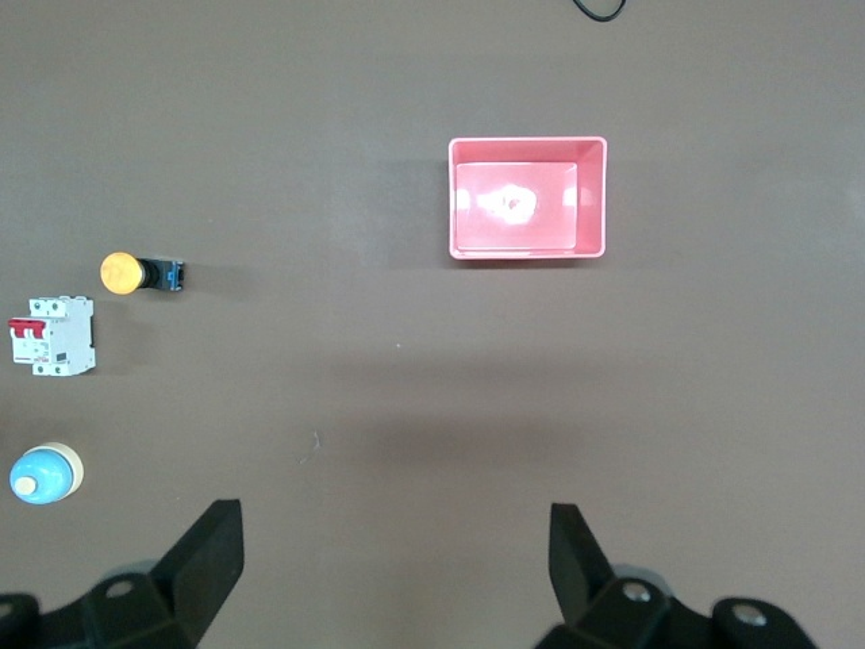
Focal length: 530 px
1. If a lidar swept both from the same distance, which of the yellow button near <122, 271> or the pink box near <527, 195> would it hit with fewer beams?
The yellow button.
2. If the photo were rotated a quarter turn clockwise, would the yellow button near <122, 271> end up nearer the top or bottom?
Top.
